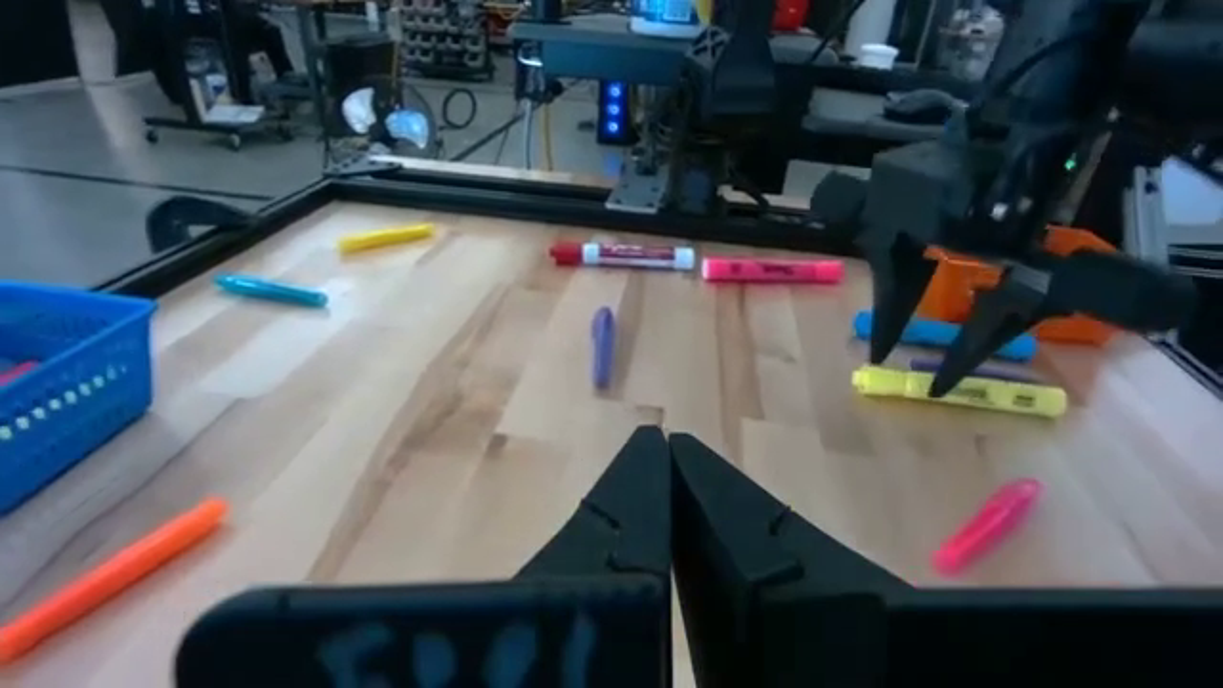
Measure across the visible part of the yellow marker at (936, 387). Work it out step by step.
Real size ≈ 12.1 cm
Edge pixels: (852, 377), (1067, 403)
Apparent size = √((1067 − 852)² + (403 − 377)²) = 217 px
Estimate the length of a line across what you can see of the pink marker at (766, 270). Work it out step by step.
Real size ≈ 11.5 cm
Edge pixels: (702, 270), (841, 270)
Apparent size = 841 − 702 = 139 px
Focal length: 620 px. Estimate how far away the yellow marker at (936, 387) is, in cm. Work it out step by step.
Depth = focal length × real size ÷ apparent size = 620 × 12.1 ÷ 217 = 34.6 cm
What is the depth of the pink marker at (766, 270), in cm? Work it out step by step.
Depth = focal length × real size ÷ apparent size = 620 × 11.5 ÷ 139 = 51.3 cm
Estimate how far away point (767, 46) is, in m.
0.500
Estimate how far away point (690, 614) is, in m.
0.085
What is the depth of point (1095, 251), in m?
0.277
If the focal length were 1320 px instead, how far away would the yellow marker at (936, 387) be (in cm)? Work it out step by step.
Depth = focal length × real size ÷ apparent size = 1320 × 12.1 ÷ 217 = 73.6 cm
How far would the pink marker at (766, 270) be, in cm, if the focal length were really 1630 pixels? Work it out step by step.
Depth = focal length × real size ÷ apparent size = 1630 × 11.5 ÷ 139 = 134.9 cm
